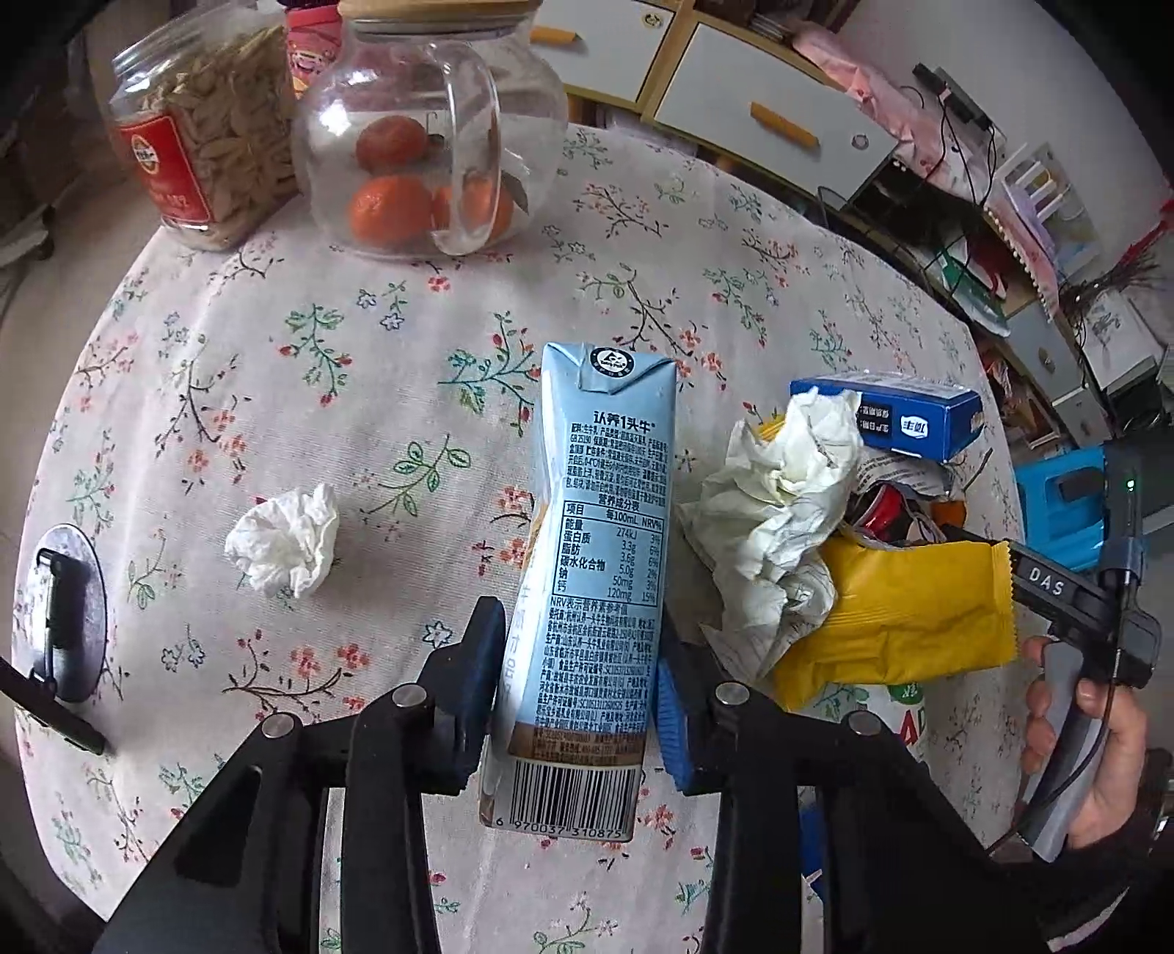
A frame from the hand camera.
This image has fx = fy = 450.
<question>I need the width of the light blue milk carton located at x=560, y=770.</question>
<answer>3.1 cm</answer>
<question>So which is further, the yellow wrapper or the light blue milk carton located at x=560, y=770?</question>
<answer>the yellow wrapper</answer>
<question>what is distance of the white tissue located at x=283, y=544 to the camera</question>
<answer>11.1 cm</answer>
